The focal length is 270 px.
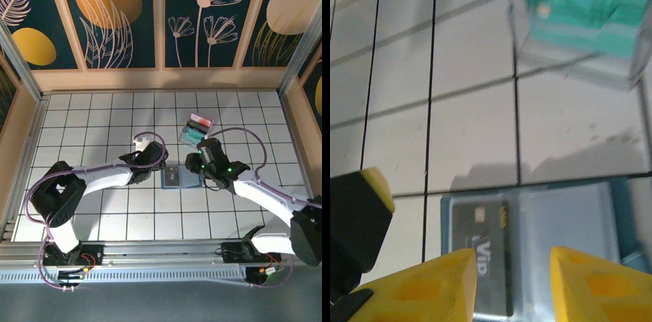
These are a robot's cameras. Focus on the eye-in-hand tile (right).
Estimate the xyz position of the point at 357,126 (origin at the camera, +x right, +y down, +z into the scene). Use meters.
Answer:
(-0.166, -0.043, 0.339)

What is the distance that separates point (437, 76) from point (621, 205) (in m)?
0.222

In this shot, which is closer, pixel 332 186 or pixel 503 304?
pixel 332 186

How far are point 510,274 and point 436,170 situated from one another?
12.1 cm

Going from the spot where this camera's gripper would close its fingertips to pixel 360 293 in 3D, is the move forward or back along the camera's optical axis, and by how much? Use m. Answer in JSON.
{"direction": "back", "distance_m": 0.029}

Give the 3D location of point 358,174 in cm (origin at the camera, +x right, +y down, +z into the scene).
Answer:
(-7.7, 0.8, 15.8)

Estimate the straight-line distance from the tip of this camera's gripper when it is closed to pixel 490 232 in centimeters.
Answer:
12.3

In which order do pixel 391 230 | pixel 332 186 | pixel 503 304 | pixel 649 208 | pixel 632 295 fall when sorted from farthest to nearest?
1. pixel 391 230
2. pixel 503 304
3. pixel 649 208
4. pixel 332 186
5. pixel 632 295

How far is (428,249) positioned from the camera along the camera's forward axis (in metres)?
0.251

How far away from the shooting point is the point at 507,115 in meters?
0.239

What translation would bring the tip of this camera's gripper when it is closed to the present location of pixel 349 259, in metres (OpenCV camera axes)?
(-0.084, 0.018, 0.054)

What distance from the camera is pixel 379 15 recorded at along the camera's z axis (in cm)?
36.5

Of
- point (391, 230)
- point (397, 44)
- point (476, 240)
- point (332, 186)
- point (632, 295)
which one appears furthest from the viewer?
point (397, 44)

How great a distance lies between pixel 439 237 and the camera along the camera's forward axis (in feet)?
0.812

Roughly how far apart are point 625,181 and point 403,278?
16.1cm

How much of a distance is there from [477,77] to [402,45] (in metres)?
0.130

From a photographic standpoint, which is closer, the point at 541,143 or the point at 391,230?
the point at 541,143

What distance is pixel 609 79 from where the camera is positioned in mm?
201

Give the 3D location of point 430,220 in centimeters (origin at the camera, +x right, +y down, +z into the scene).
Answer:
(-5.8, 5.7, 25.6)

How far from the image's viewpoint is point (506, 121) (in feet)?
0.781

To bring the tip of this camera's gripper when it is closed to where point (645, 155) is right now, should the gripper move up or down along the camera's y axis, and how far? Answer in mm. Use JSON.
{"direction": "up", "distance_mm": 39}

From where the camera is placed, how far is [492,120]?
24.5 centimetres

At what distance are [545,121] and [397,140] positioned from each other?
16.8 cm

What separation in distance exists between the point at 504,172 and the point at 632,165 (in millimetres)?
100

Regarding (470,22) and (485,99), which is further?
(470,22)

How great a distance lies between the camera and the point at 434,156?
0.269 metres

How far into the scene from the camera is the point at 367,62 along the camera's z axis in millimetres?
357
